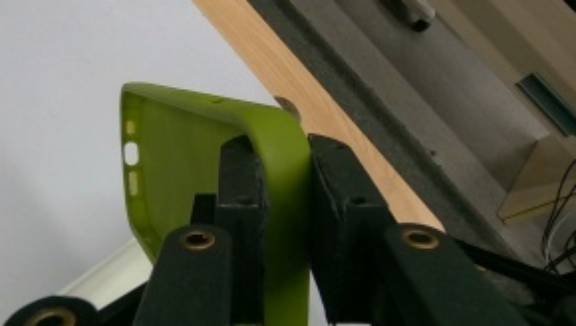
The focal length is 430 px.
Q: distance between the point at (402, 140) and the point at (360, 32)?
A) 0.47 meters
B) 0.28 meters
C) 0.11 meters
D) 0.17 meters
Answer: A
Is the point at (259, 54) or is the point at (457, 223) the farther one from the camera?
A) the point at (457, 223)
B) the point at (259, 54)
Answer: A
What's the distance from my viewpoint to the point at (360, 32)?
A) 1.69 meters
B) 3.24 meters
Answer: A
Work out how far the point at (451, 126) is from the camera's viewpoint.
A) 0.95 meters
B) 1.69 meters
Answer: B
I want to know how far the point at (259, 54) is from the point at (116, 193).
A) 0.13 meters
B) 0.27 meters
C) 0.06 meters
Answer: B
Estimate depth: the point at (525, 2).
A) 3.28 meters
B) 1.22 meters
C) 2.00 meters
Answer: B
